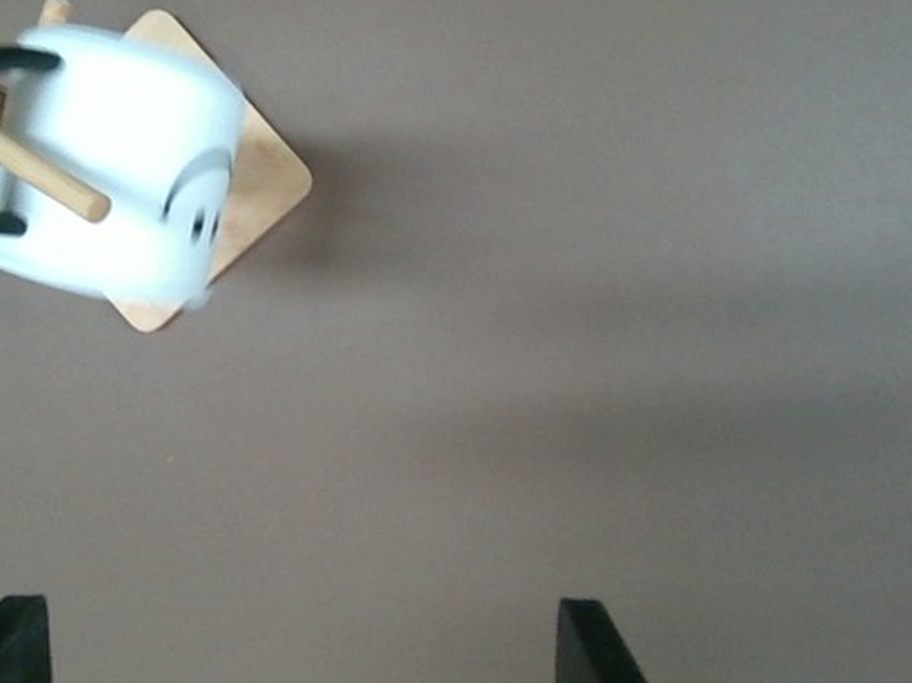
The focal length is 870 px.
distance camera to the cup at 136,119 (centimeters): 30.3
gripper aim correction toward the cup at 136,119 (centimeters; count right and up as positive): -6.8, +12.0
